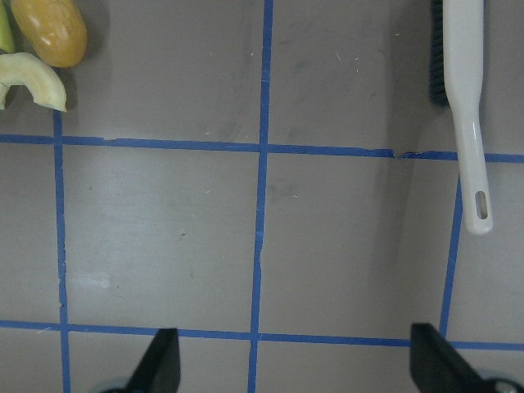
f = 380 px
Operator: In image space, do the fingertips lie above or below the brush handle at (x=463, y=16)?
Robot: below
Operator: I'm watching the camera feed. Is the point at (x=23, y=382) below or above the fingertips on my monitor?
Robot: below
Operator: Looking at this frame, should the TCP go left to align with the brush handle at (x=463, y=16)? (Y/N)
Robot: N
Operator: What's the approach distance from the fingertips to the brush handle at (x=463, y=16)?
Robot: approx. 23.8 cm
